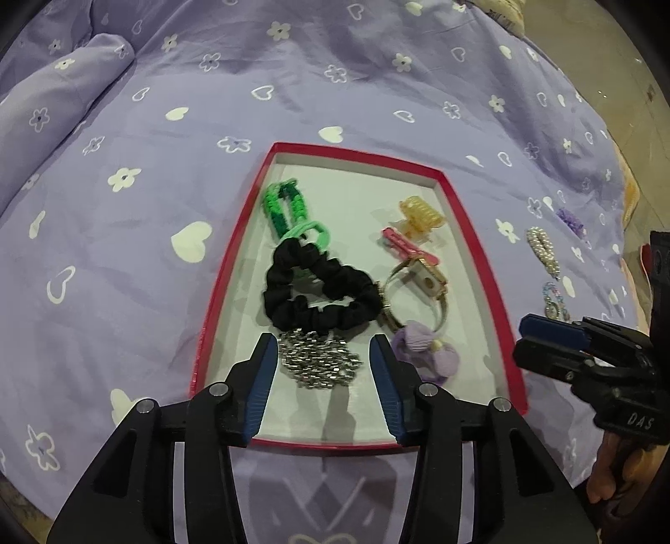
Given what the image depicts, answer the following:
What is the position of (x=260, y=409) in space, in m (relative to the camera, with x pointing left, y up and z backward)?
(0.022, -0.048, -0.082)

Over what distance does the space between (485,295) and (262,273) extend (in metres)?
0.187

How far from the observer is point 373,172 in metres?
0.293

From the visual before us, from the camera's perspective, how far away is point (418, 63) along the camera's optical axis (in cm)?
35.9

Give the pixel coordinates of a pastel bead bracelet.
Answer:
(555, 299)

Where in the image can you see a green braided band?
[289, 209]

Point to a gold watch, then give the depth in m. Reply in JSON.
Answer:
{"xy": [423, 285], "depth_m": 0.198}

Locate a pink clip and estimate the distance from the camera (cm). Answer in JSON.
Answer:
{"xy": [408, 245], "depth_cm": 21.8}

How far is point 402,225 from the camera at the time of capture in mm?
245

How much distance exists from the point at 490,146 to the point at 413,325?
48.5 centimetres

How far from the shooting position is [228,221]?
0.698 ft

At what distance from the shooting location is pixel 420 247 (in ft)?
0.770

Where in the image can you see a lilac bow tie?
[423,352]

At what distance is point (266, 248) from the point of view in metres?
0.206

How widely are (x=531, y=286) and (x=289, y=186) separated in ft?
0.985

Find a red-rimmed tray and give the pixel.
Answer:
(469, 218)

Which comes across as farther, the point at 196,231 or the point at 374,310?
the point at 196,231

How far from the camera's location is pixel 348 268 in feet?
0.611

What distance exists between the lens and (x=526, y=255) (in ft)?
0.871

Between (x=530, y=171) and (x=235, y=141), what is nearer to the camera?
(x=235, y=141)

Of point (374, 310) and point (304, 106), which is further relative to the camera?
point (304, 106)

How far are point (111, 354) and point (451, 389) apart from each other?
238mm

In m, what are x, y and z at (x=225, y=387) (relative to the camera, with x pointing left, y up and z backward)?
(0.033, -0.038, -0.077)
